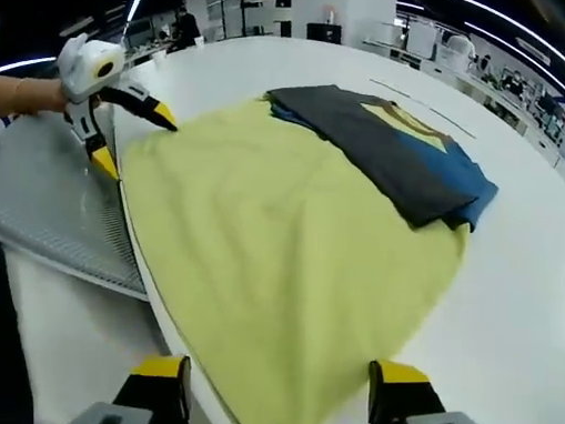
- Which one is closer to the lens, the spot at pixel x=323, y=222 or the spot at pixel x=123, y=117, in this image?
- the spot at pixel x=323, y=222
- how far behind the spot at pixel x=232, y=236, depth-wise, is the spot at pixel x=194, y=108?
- 18.7 cm
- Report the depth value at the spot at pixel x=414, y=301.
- 13.3 cm
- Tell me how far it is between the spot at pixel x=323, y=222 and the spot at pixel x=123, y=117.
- 48.2 cm
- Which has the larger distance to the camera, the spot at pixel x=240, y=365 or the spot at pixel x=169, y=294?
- the spot at pixel x=169, y=294
